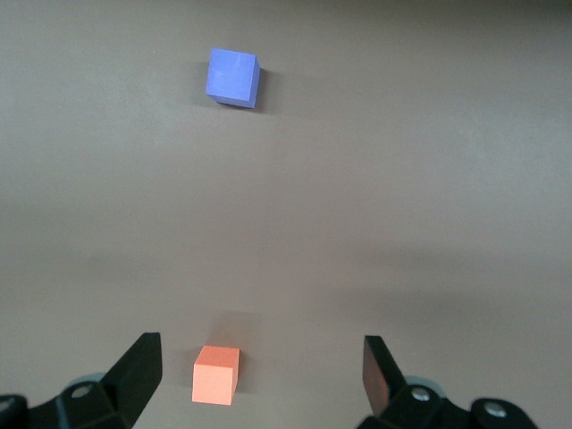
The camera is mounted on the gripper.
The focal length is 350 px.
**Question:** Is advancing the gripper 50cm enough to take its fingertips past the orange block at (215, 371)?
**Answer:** yes

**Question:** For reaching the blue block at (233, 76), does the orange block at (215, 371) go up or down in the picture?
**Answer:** up

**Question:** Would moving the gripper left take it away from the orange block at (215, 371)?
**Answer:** no

